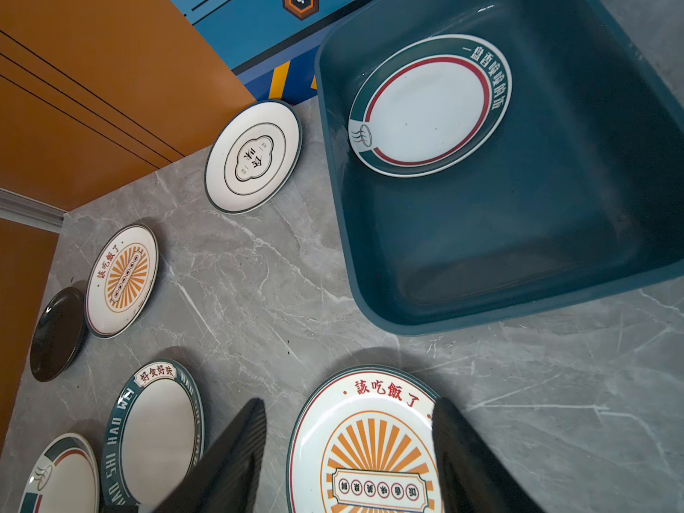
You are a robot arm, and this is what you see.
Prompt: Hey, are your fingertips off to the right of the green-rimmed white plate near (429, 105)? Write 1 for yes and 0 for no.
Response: 0

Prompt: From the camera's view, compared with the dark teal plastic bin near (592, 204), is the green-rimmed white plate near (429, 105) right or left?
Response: left

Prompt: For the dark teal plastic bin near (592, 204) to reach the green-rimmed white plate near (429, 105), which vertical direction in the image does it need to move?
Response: up

